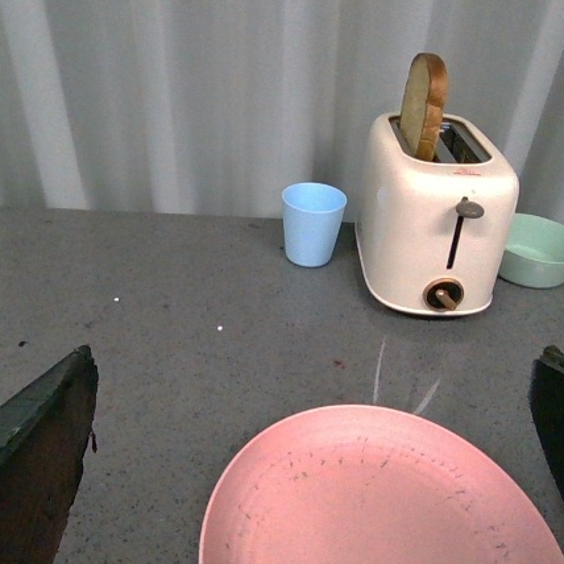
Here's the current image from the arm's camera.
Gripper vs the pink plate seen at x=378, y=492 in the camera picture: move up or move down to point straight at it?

down

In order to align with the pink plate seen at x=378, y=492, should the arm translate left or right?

right

